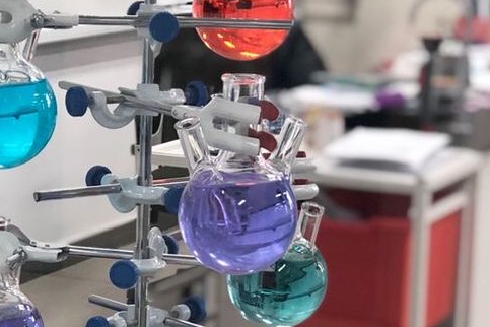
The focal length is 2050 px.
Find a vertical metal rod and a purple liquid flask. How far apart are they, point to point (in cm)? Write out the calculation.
Vertical metal rod: pixel (142, 227), depth ~ 162.3 cm
Purple liquid flask: pixel (238, 201), depth ~ 144.3 cm
Difference across the image ~ 7.1 cm
Depth difference = 162.3 - 144.3 = 18.0 cm
Distance = sqrt(difference across the image**2 + depth difference**2) = sqrt(7.1**2 + 18.0**2) = 19.3 cm
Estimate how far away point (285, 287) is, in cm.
157.9
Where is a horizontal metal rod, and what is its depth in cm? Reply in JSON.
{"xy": [182, 22], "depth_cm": 156.7}
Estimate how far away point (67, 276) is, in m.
1.84
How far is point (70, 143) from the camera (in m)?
1.94
